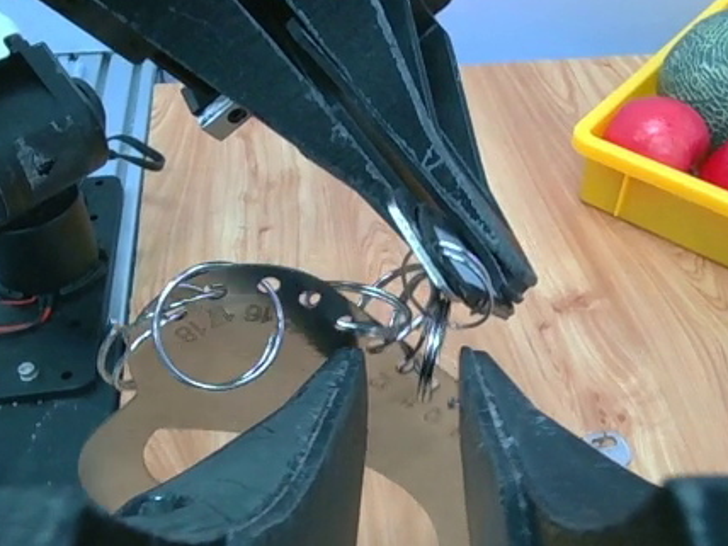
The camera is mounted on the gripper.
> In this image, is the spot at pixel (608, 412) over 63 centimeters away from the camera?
no
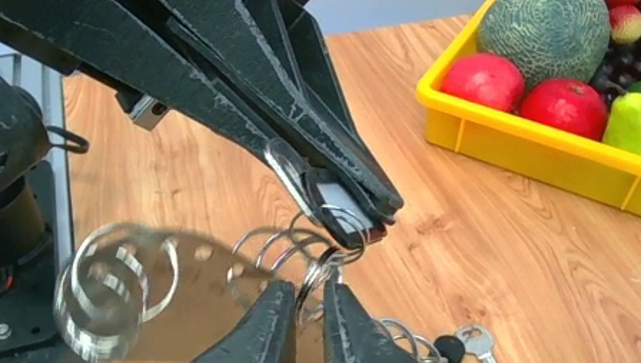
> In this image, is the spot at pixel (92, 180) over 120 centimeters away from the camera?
no
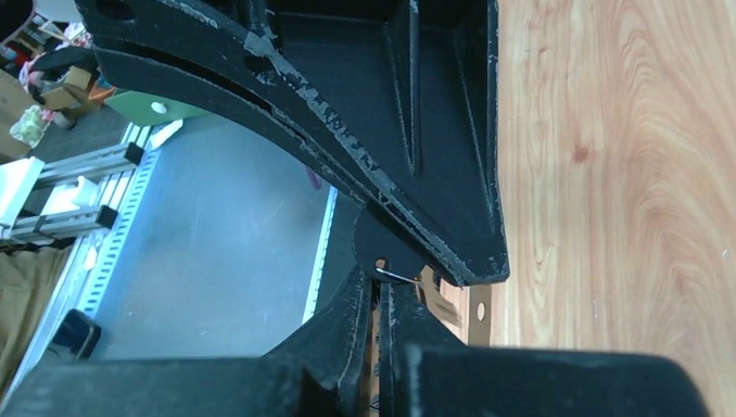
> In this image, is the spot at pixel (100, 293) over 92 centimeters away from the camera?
no
